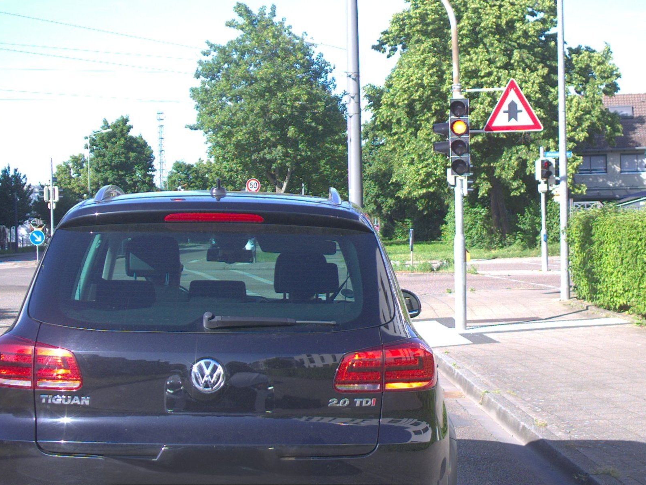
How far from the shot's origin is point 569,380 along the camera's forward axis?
12889mm

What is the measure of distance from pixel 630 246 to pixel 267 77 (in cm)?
4835

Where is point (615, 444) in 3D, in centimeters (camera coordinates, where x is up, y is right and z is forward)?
(-132, 193, 917)

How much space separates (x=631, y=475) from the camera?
8.06 m

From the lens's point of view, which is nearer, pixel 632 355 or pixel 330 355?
pixel 330 355

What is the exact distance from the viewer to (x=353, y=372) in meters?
4.75

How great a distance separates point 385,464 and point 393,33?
48978 millimetres

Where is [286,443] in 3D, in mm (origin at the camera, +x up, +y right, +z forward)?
(-673, -125, 4675)

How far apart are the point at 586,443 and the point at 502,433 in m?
1.43

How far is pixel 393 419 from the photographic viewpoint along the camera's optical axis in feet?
15.8

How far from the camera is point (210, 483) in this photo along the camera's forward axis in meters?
4.62

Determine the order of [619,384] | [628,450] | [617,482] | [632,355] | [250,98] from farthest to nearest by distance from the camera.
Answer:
[250,98]
[632,355]
[619,384]
[628,450]
[617,482]

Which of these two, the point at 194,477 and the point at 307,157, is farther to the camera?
the point at 307,157

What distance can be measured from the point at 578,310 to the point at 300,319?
17875 millimetres

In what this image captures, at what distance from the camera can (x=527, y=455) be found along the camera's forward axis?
31.8 ft

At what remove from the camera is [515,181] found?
49073 millimetres

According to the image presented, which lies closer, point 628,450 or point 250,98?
point 628,450

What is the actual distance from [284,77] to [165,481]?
6207cm

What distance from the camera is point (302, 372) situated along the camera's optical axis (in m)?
4.67

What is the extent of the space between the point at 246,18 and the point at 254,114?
5.98 m

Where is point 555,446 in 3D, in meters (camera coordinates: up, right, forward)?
(-1.35, 1.55, 9.26)

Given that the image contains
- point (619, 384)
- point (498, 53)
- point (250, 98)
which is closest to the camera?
point (619, 384)

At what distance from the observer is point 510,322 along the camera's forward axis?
21.0m
